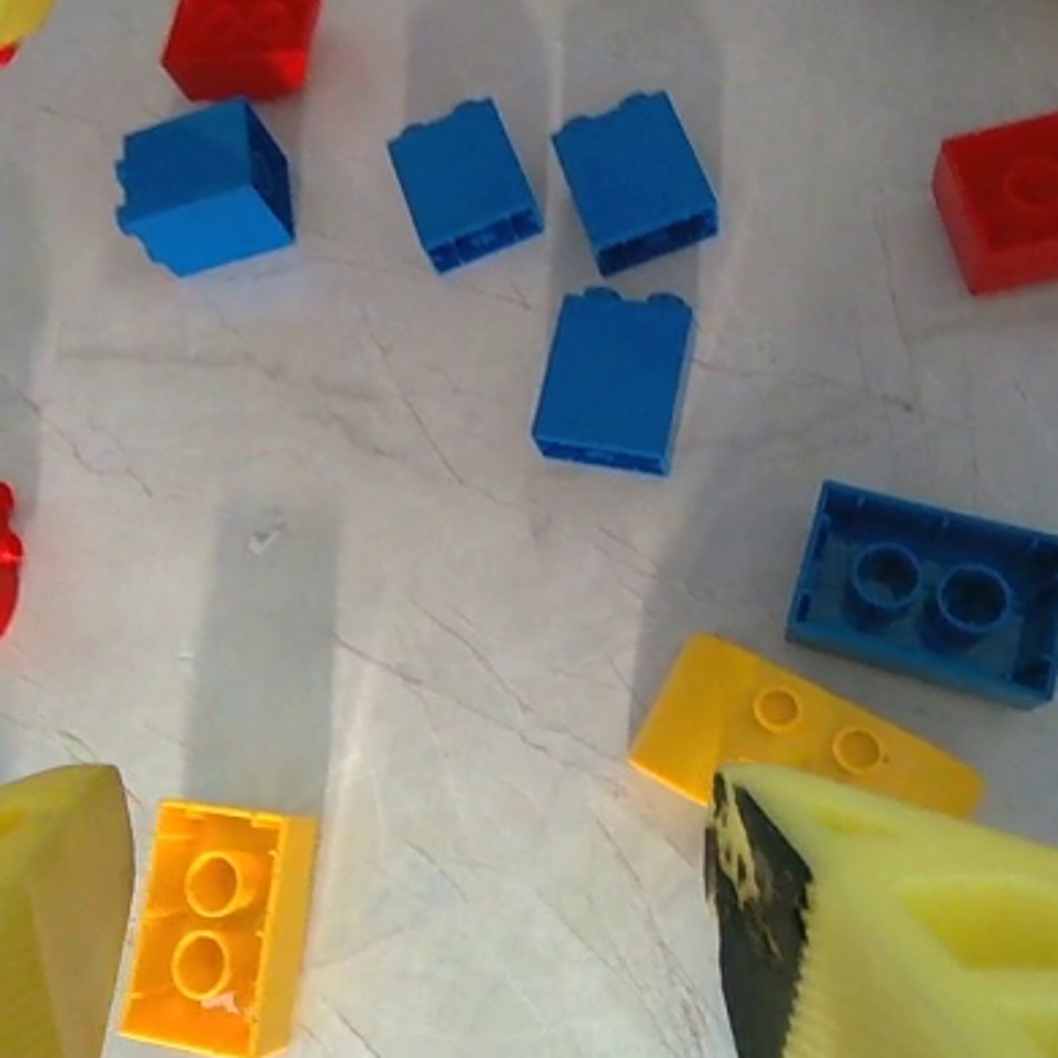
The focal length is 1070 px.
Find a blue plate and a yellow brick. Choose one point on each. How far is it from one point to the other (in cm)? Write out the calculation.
Blue plate: at (934, 592), depth: about 20.9 cm
Yellow brick: at (210, 923), depth: about 22.9 cm
Offset in the image plane: about 16.4 cm
Depth offset = 22.9 - 20.9 = 2.0 cm
Straight-line distance = sqrt(offset in the image plane^2 + depth offset^2) = sqrt(16.4^2 + 2.0^2) = 16.5 cm
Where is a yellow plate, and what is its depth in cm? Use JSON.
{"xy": [798, 725], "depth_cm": 20.8}
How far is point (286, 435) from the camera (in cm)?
28.9
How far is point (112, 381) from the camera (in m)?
0.313
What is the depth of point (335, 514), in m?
0.277
